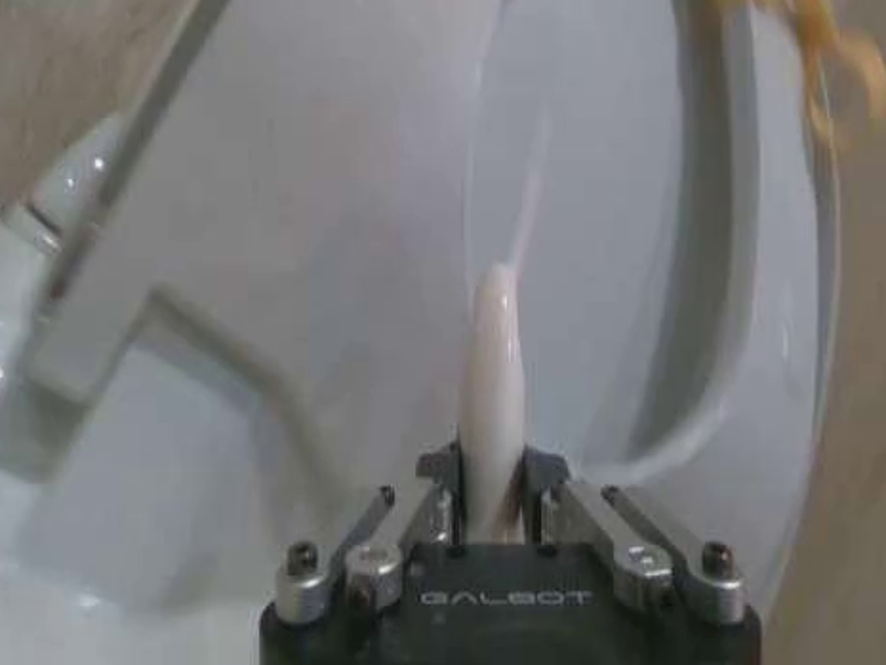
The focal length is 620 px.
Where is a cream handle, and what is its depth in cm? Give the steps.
Position in the image: (496, 357)
Edges: (462, 403), (524, 403)
Span in pixels = 524 - 462 = 62 px
True span ≈ 1.9 cm
Depth = focal length × true span / span in pixels = 620 × 1.9 / 62 = 19.0 cm
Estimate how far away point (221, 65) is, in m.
0.207
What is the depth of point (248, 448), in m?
0.254
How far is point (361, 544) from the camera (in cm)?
13.1
